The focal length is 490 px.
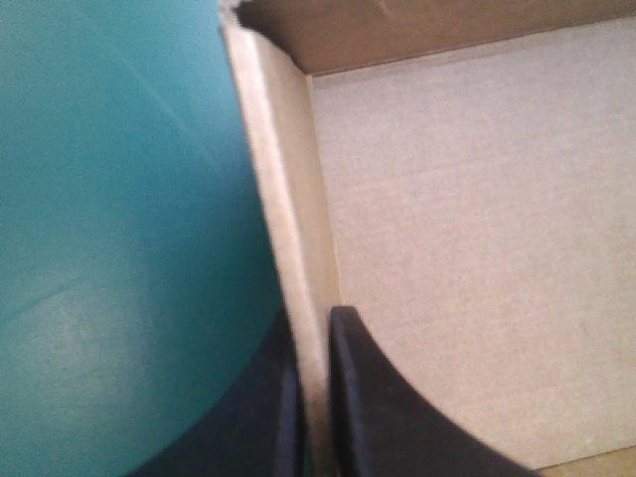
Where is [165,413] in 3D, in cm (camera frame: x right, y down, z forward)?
(-6.1, 8.2, 20.3)

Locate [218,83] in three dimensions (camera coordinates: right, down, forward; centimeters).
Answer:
(-3.8, -5.1, 19.4)

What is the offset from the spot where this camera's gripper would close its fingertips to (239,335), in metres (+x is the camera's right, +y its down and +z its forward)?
(-0.032, 0.018, 0.082)

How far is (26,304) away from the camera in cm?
19.7

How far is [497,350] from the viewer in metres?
0.199

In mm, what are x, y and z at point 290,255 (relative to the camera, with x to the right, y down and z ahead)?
(-4, 8, 94)

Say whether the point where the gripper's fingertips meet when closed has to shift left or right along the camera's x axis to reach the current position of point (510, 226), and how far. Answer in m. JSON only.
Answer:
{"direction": "right", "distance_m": 0.076}

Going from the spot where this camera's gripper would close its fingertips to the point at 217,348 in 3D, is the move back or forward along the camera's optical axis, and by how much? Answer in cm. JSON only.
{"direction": "forward", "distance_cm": 8.2}

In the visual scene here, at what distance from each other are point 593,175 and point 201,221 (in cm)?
15.6

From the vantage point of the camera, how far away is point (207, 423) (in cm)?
7.2

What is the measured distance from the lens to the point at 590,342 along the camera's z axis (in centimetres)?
20.2

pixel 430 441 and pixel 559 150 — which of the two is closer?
pixel 430 441

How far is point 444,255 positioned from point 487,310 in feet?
0.094

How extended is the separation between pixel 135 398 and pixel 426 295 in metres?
0.125

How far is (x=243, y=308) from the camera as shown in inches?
7.94

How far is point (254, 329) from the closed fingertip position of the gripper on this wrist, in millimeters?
88

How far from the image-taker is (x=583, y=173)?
0.636 feet

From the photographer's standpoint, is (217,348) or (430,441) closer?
(430,441)

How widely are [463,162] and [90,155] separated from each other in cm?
14.5

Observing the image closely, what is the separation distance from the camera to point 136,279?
198 millimetres

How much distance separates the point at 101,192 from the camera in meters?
0.195

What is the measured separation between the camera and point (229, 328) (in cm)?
20.2

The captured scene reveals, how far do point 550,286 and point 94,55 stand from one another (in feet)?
0.659

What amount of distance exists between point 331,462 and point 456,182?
0.124m

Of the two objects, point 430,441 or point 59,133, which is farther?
point 59,133
